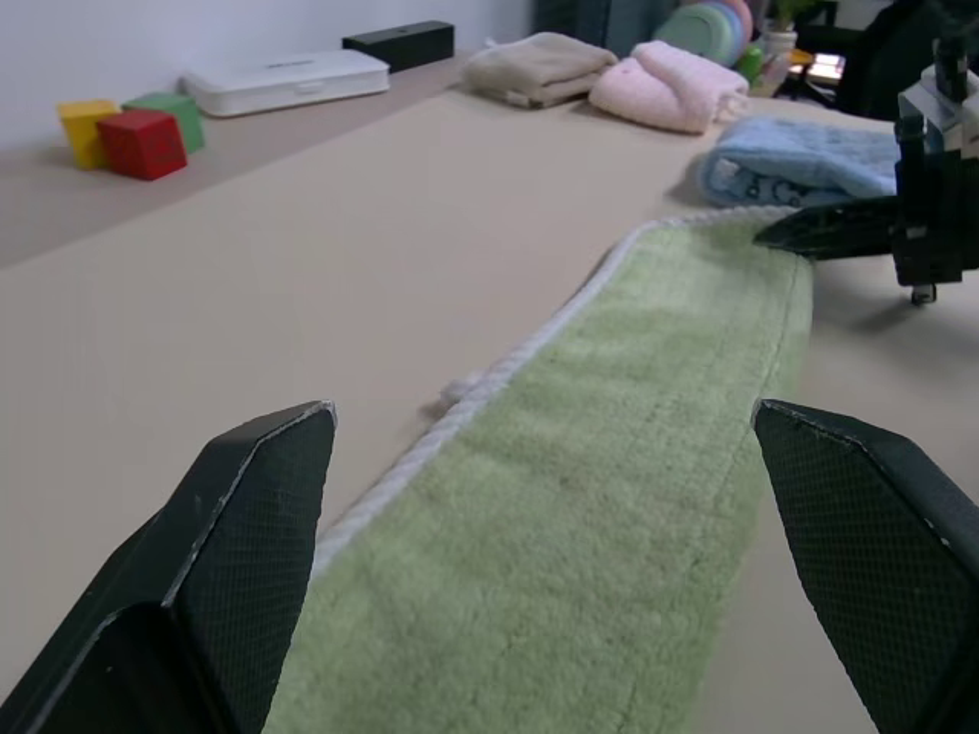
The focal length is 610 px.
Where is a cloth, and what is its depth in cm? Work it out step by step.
Position in the image: (611, 461)
Opposite edges: (420, 441), (749, 538)
Apparent size = √((749 − 420)² + (538 − 441)²) = 343 px
Real size ≈ 12.4 cm
Depth = focal length × real size / apparent size = 610 × 12.4 / 343 = 22.1 cm
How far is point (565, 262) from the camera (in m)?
0.366
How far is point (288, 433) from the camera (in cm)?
8.3
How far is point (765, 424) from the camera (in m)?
0.099
